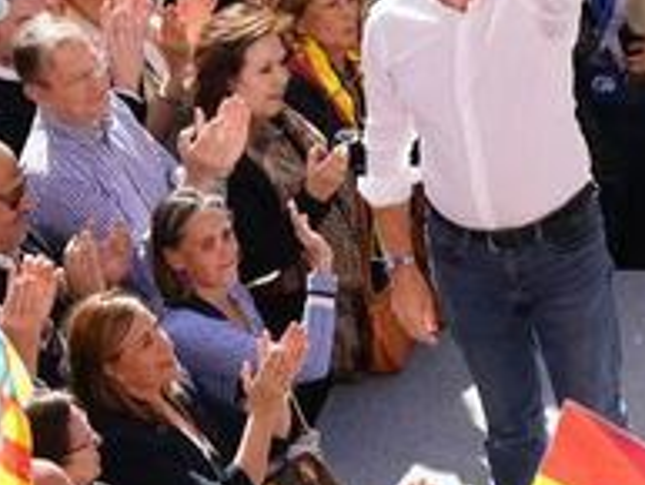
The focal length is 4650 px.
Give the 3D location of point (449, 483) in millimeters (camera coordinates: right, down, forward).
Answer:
(271, 514, 9995)

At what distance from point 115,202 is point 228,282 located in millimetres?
364

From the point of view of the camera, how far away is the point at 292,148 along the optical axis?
10348 mm

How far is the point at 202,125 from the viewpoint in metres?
9.98

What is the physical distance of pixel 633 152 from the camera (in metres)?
11.2

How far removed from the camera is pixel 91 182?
9.87 m

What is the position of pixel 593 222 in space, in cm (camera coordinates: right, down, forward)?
(52, -4, 906)

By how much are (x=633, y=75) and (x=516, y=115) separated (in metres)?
2.33

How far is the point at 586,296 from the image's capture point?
910 cm

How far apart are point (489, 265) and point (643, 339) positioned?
5.50 ft

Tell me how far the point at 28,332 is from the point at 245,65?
161cm

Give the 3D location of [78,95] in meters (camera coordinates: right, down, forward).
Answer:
(-0.52, -0.31, 9.83)

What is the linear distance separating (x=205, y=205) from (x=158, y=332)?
67 centimetres

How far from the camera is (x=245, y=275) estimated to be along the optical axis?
401 inches

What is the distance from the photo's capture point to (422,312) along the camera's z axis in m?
9.19

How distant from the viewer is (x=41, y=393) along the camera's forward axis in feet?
28.4

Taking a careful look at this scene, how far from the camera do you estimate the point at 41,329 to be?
355 inches

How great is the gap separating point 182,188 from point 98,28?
78 centimetres

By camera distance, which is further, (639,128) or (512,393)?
(639,128)
